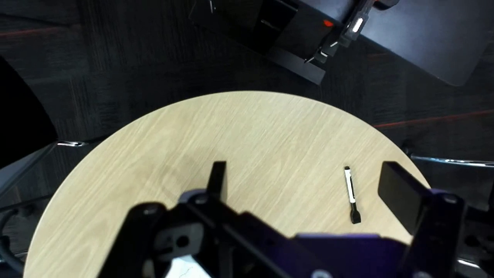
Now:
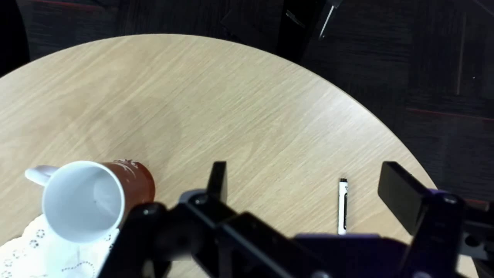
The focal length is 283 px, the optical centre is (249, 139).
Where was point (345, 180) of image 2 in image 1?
[348, 167]
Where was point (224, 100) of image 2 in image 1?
[253, 135]
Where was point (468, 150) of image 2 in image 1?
[423, 78]
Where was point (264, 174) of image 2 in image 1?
[294, 178]
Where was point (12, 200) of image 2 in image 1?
hidden
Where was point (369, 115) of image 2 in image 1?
[355, 119]
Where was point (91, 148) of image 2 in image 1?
[168, 194]
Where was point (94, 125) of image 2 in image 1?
[165, 178]
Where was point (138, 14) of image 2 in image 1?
[103, 25]
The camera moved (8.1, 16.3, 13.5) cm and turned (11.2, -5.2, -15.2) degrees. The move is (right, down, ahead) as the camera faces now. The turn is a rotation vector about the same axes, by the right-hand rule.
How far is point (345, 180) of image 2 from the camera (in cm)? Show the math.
In image 1: (348, 167)
Lens distortion: small
With the camera's turn undone = (348, 167) rotated by (-11.2, 5.2, 15.2) degrees = (364, 258)
Disparity in y = 258 - 180 = 78 px
Pixels from centre = 258 - 139 = 119 px
Depth = (focal length * move down - pixels from centre * move ahead) / disparity = (283 * 16.3 - 119 * 13.5) / 78 = (4612.9 - 1606.5) / 78 = 3006.4 / 78 = 38.5 cm
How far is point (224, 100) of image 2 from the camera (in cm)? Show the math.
In image 1: (253, 135)
Lens distortion: small
With the camera's turn undone = (253, 135) rotated by (-11.2, 5.2, 15.2) degrees = (272, 195)
Disparity in y = 195 - 100 = 95 px
Pixels from centre = 195 - 139 = 56 px
Depth = (focal length * move down - pixels from centre * move ahead) / disparity = (283 * 16.3 - 56 * 13.5) / 95 = (4612.9 - 756) / 95 = 3856.9 / 95 = 40.6 cm
